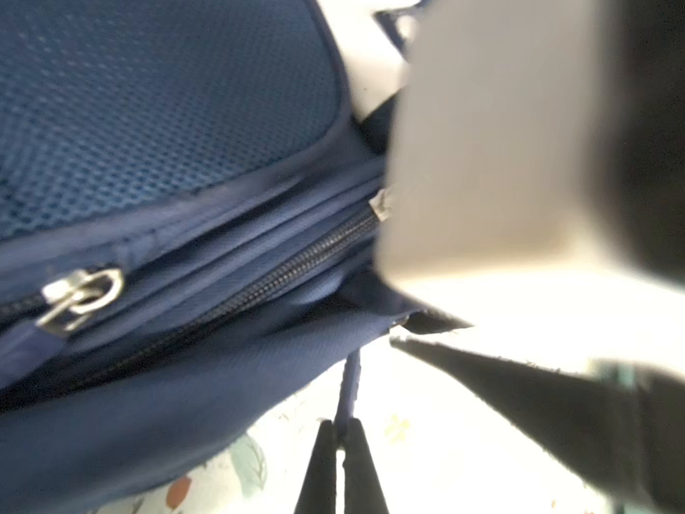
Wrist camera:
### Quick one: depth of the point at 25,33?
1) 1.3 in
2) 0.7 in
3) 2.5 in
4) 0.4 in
3

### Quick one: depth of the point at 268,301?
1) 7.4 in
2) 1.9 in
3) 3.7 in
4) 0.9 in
3

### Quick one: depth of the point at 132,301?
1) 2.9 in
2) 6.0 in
1

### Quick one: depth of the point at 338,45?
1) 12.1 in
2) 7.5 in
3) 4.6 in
3

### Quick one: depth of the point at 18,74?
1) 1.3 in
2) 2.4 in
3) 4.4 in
2

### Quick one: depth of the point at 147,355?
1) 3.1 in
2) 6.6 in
1

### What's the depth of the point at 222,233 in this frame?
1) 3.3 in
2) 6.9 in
1

